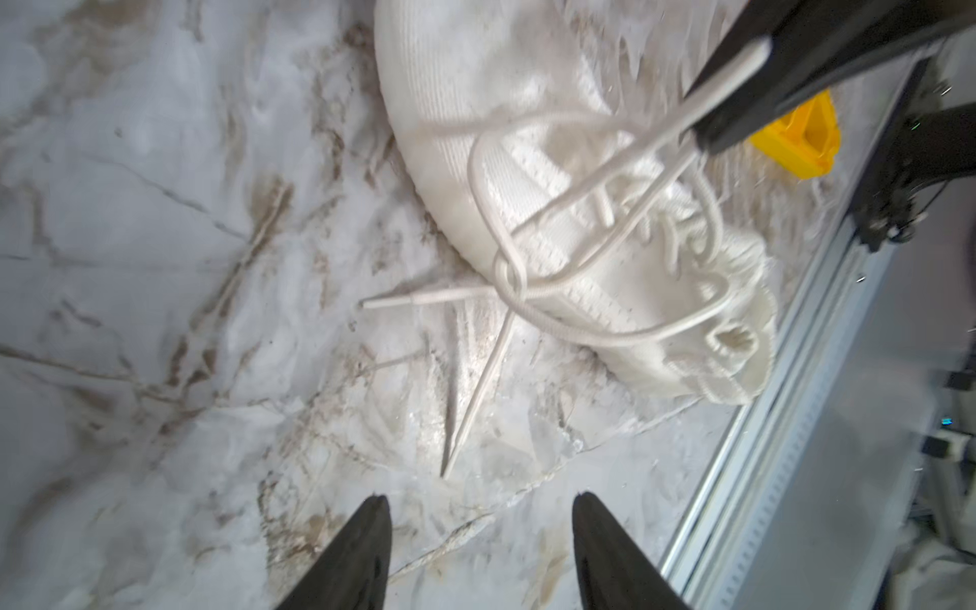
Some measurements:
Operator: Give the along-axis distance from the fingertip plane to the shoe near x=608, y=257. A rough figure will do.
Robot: 8 centimetres
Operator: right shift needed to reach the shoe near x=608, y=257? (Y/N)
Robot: Y
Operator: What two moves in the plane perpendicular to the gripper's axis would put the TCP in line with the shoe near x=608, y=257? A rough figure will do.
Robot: right by 5 centimetres; up by 4 centimetres
